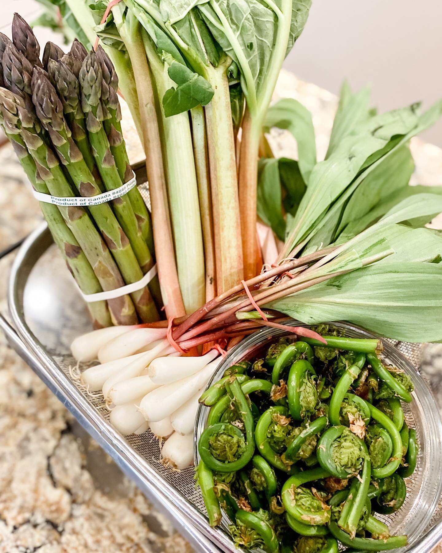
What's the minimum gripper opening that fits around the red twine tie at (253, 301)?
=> 0.1 inches.
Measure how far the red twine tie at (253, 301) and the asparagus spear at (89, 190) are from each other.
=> 5.1 inches.
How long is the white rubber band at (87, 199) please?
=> 2.5 inches.
